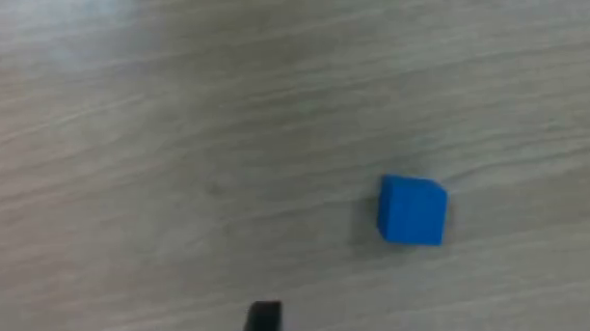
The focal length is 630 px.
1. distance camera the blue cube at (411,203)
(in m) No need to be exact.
approx. 0.28 m
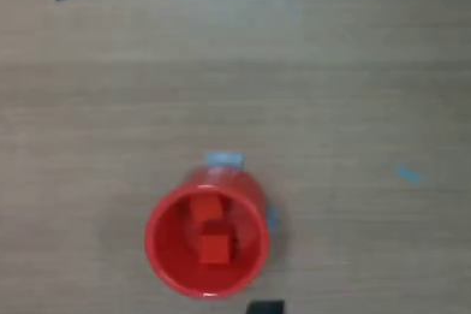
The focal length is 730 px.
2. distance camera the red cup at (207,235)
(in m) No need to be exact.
approx. 0.62 m
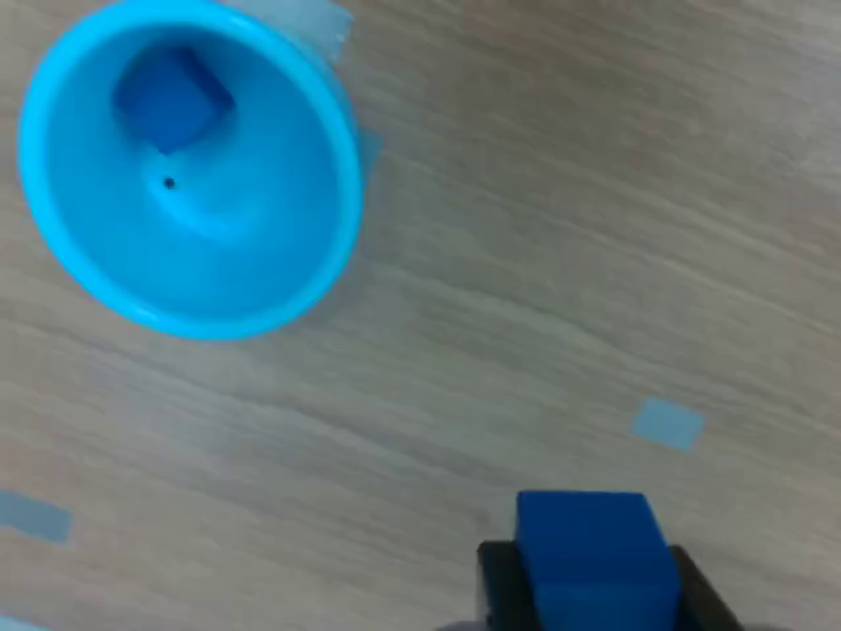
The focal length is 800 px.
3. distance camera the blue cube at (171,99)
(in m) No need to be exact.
approx. 0.27 m
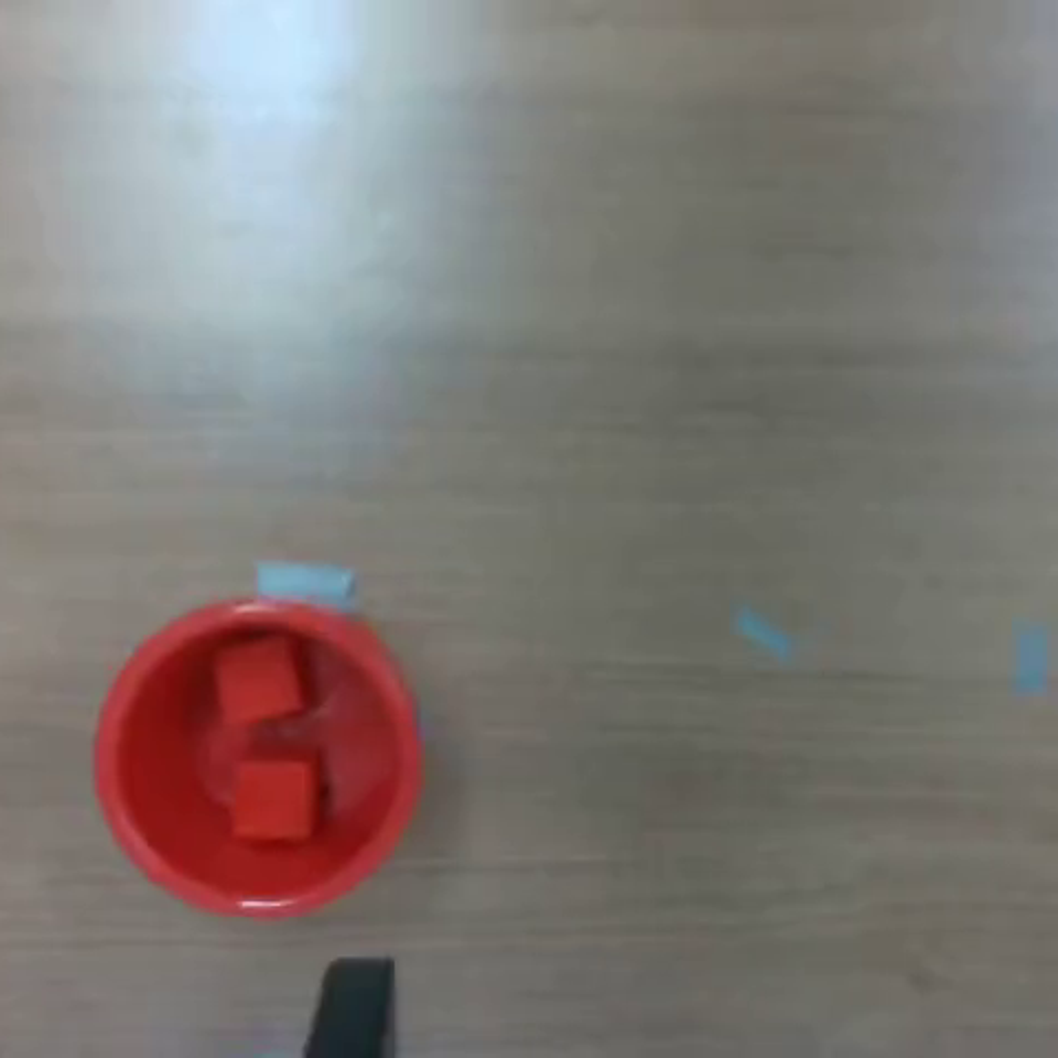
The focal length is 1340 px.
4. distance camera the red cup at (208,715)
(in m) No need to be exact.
approx. 0.46 m
